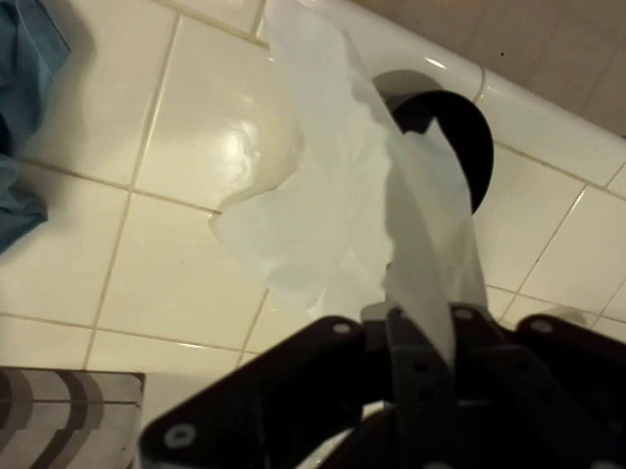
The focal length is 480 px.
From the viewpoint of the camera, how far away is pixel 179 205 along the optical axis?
1.048 feet

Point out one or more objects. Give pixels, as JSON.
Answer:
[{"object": "paper towel", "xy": [335, 196]}]

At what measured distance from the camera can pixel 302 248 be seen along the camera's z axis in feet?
1.086

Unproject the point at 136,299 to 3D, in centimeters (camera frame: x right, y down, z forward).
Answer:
(-12.6, 4.6, 34.4)

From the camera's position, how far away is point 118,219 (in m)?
0.316

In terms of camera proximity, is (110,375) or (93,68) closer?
(93,68)

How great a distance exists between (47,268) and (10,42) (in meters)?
0.143

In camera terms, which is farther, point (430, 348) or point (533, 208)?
point (533, 208)

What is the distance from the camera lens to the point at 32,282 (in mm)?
323

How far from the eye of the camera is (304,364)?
105 millimetres

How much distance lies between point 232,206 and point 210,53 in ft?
0.322

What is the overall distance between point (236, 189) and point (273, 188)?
25 millimetres

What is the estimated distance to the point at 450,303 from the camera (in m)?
0.134

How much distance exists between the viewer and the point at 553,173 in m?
0.374

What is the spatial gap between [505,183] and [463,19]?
794mm

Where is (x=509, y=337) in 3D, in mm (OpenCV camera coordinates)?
(51, 27, 122)

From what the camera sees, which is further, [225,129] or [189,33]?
[225,129]

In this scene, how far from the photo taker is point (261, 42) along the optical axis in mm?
284
